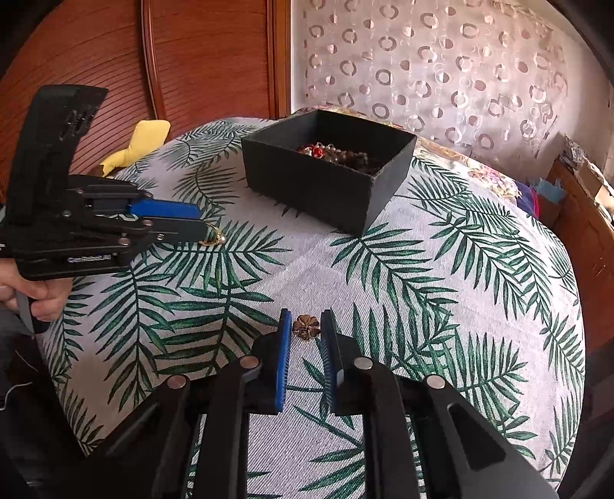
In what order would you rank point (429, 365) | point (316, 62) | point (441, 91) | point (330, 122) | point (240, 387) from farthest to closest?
1. point (316, 62)
2. point (441, 91)
3. point (330, 122)
4. point (429, 365)
5. point (240, 387)

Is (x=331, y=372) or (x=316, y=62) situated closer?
(x=331, y=372)

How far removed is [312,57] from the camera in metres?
1.542

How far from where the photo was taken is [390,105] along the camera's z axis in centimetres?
157.2

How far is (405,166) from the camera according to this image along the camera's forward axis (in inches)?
8.21

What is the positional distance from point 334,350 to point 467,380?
0.098 m

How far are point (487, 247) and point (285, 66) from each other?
90.32 inches

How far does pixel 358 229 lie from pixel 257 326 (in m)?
0.101

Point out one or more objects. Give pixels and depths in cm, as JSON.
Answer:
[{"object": "yellow cushion", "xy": [138, 141], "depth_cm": 45.5}, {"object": "cloth-covered table", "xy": [441, 276], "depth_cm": 15.7}]

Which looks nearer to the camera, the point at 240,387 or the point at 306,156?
the point at 240,387

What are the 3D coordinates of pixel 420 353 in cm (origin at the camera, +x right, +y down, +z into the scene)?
(6.8, 5.6, 12.2)

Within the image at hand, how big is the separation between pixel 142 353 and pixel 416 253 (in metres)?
0.212

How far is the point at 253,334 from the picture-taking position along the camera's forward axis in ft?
0.434

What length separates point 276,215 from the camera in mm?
200

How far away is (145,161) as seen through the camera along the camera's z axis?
0.307 metres

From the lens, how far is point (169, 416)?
4.9 cm

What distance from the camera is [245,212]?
0.204 meters

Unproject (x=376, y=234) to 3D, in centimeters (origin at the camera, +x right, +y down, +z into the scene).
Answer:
(5.7, -2.0, 18.6)
